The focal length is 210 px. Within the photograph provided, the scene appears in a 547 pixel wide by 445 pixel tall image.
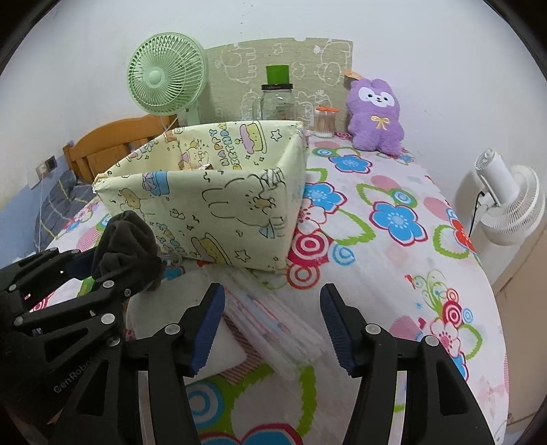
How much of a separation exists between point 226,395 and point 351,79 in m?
0.63

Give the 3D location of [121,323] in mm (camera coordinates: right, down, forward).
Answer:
(-67, 40, 70)

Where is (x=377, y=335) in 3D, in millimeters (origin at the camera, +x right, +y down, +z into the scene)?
(42, 40, 69)

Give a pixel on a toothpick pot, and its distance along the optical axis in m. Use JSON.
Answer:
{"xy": [325, 123], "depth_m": 0.456}

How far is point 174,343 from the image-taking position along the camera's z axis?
66mm

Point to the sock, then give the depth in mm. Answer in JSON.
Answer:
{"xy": [127, 243], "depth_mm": 112}

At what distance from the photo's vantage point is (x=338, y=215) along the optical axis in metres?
0.24

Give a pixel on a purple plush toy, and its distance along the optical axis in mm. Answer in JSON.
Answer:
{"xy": [374, 116], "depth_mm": 371}

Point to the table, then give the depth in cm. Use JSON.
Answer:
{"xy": [393, 260], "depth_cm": 18.6}

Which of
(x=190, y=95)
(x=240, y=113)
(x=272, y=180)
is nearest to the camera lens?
(x=272, y=180)

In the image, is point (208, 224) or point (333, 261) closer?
point (208, 224)

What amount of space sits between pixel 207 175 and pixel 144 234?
6.1 cm

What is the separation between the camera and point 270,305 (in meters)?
0.16

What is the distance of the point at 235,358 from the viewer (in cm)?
13.0

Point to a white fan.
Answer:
(506, 209)

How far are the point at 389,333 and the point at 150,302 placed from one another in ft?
0.60

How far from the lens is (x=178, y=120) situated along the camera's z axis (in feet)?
1.96

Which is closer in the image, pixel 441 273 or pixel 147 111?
pixel 441 273

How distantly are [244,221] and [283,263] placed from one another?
0.05m

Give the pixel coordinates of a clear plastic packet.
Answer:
(274,329)

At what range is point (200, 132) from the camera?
0.25 meters

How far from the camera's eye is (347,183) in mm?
299

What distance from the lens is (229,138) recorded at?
25.2cm
